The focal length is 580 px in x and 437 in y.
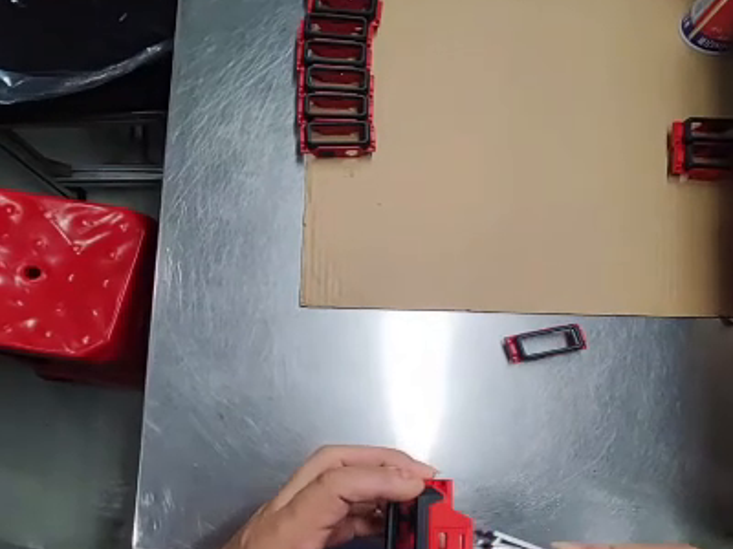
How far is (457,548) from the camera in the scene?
0.659 feet

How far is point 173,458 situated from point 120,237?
21.02 inches

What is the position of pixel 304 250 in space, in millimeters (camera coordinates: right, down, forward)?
(-54, -26, 525)

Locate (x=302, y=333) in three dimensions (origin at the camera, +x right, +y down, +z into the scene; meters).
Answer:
(-0.055, 0.066, 0.496)

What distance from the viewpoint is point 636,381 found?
1.627 feet

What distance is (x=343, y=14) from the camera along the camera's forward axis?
1.934ft

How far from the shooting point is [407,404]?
48.0 cm

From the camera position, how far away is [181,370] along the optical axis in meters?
0.488

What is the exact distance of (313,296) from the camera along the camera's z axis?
51.1 centimetres

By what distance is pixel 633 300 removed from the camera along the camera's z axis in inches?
20.36

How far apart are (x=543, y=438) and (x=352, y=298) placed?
0.229 m

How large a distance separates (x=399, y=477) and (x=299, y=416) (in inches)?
10.93

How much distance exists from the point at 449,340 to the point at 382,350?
5.9 centimetres

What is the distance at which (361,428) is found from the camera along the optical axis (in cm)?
46.9

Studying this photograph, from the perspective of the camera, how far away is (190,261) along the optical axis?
1.720 ft

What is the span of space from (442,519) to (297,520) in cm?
5.7

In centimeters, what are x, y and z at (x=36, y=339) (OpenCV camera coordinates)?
(-48.2, 12.4, 82.9)

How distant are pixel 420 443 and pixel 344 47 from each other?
0.458 metres
